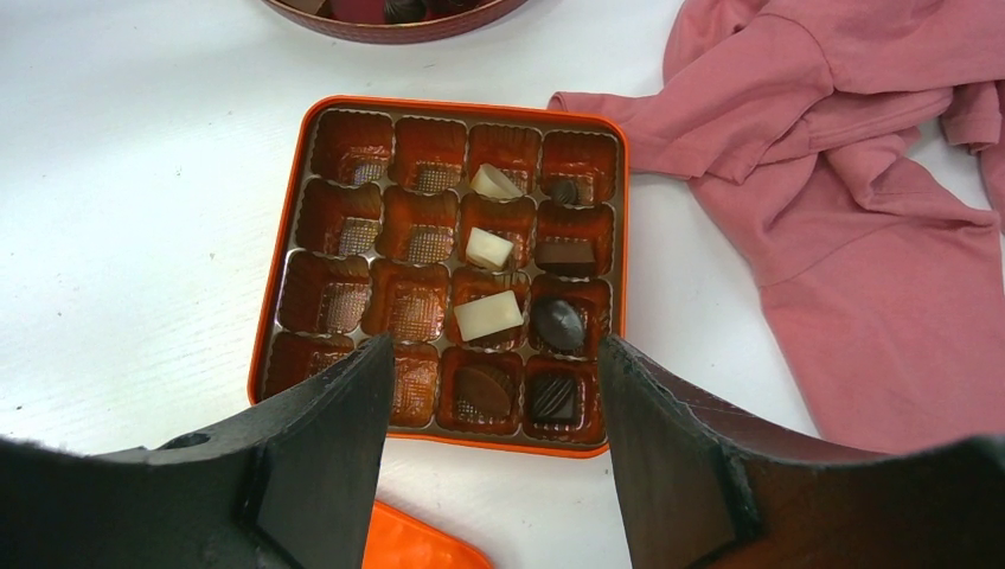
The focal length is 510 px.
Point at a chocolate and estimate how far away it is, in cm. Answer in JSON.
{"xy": [556, 320], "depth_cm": 28.8}
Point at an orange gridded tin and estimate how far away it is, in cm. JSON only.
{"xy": [375, 273], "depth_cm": 28.7}
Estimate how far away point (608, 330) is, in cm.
26.9
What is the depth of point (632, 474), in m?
0.111
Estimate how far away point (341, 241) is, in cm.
30.9
